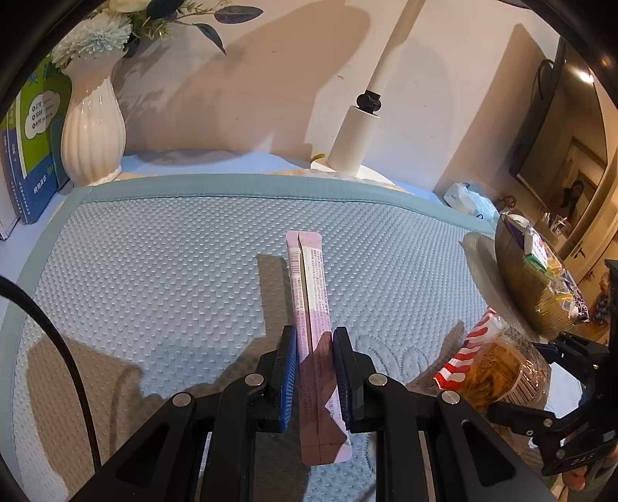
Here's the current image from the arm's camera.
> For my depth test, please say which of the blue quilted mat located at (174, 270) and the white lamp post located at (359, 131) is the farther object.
That would be the white lamp post.
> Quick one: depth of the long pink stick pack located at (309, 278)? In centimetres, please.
Close to 14.4 centimetres.
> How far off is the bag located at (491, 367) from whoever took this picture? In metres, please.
About 0.117 metres from the camera.
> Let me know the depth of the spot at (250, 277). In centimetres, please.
Depth: 16.3 centimetres.
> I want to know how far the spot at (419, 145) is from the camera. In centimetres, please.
Approximately 37.5 centimetres.
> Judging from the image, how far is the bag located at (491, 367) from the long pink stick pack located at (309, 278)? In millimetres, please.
Just about 139 millimetres.
